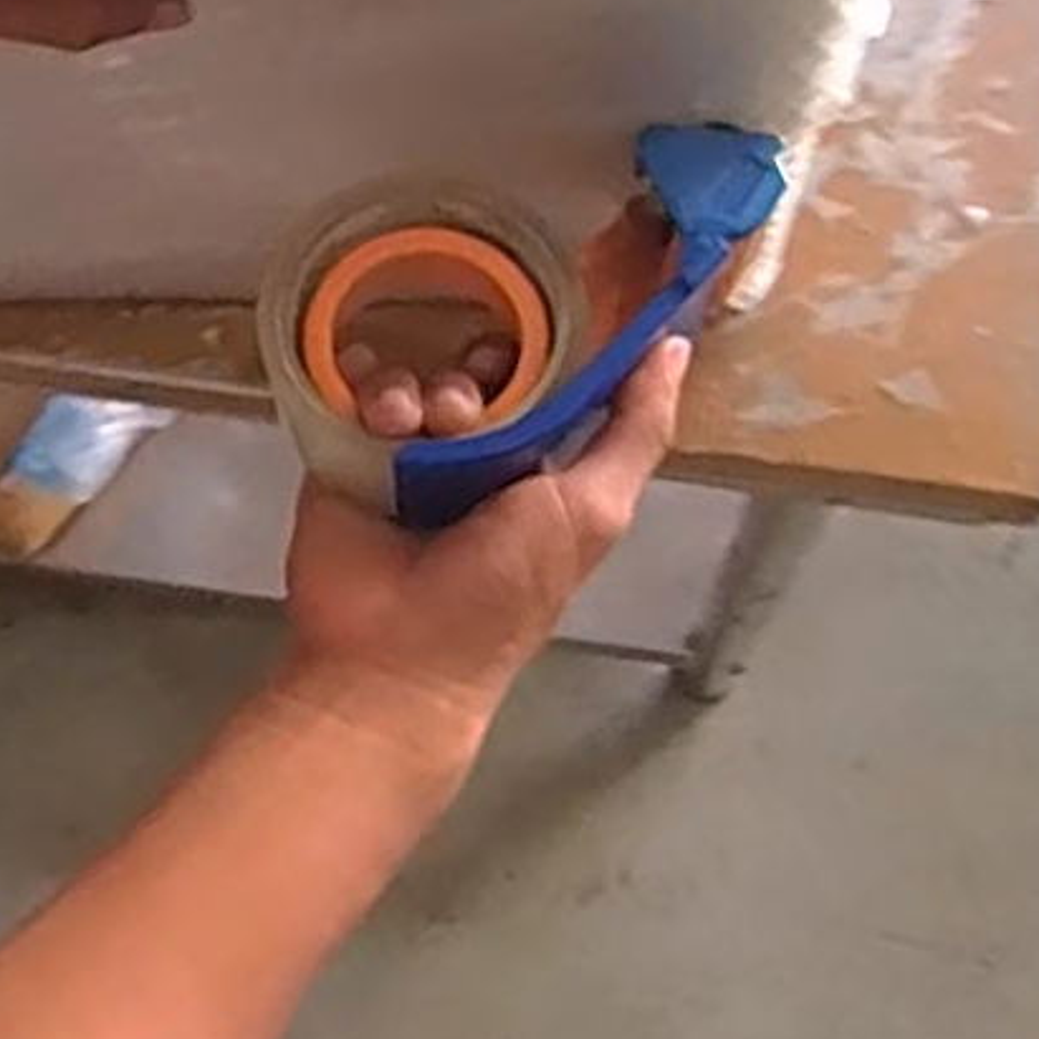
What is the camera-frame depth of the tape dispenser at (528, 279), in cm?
46.0
